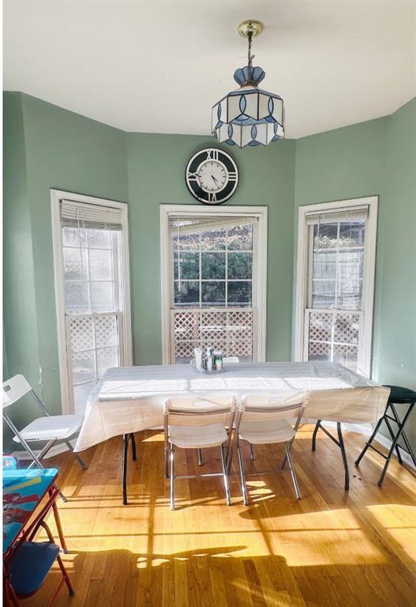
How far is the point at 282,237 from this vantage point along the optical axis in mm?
4340

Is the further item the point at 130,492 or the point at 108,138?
the point at 108,138

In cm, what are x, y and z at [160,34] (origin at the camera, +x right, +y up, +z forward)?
(-32, 182, 248)

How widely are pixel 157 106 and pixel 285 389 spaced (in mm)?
2821

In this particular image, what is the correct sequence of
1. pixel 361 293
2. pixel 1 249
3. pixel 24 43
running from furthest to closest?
pixel 361 293 → pixel 24 43 → pixel 1 249

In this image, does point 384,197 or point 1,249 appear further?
point 384,197

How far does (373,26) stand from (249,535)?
351 centimetres

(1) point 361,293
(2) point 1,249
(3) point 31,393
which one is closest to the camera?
(2) point 1,249

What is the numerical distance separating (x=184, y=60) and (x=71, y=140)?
4.56 ft

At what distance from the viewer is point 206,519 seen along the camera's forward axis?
2.65 m

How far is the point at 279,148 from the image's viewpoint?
4219mm

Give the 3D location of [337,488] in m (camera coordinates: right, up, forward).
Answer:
(1.07, -1.53, 3.02)

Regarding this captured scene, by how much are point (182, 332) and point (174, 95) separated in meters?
2.46

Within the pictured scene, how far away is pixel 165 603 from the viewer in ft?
6.65

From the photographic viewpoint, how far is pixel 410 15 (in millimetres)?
2320

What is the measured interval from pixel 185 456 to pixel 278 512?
1.09 m

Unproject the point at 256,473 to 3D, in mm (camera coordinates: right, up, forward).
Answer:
(390, -1378, 2961)

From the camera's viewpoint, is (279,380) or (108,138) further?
(108,138)

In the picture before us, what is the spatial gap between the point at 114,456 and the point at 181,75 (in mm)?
3455

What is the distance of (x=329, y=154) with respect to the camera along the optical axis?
4016mm

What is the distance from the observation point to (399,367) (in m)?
3.51

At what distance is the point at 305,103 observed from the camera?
344cm

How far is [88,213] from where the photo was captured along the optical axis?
373 centimetres
